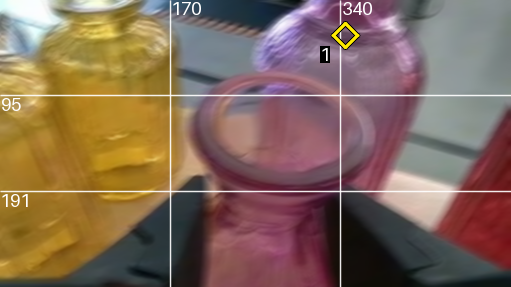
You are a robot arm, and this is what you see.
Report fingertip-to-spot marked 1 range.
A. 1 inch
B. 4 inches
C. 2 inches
C
